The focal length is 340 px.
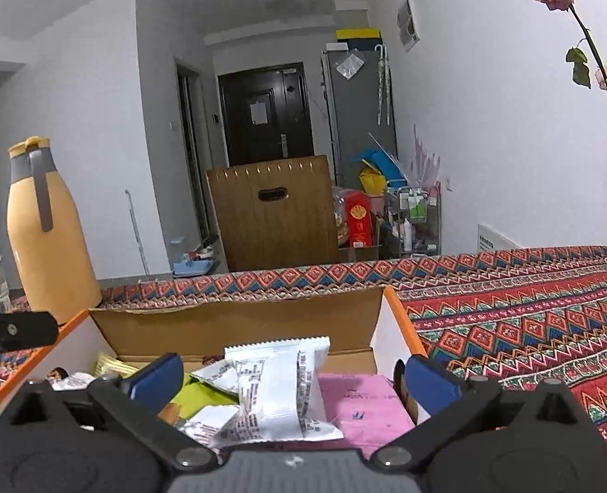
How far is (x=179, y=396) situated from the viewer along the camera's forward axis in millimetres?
245

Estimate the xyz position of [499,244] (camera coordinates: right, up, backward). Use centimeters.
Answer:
(73.7, 2.0, -113.8)

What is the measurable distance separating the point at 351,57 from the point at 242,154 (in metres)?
2.423

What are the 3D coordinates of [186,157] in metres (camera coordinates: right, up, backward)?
(-1.186, 0.927, -3.268)

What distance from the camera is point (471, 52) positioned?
3.639ft

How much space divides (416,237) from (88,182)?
8.615 feet

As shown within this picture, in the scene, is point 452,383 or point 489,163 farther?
point 489,163

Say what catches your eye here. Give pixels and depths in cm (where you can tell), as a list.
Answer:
- white wrapper (281, 397): 14.5 cm
- green packet (199, 397): 24.9 cm
- box (231, 326): 32.0 cm
- pink packet (363, 404): 17.7 cm
- yellow packet (109, 365)

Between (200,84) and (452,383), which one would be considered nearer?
(452,383)

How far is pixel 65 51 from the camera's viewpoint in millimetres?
2121

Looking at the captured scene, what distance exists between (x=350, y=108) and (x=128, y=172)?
75.43 inches

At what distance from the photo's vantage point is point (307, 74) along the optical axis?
13.961ft

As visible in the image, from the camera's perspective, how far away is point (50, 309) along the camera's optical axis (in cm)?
43.7

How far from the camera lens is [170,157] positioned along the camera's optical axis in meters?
2.881

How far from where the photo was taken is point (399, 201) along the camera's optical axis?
1.850 metres

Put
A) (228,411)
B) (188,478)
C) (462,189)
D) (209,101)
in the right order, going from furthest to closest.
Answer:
1. (209,101)
2. (462,189)
3. (228,411)
4. (188,478)

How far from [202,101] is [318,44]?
1.776m

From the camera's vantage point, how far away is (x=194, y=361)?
33.1 centimetres
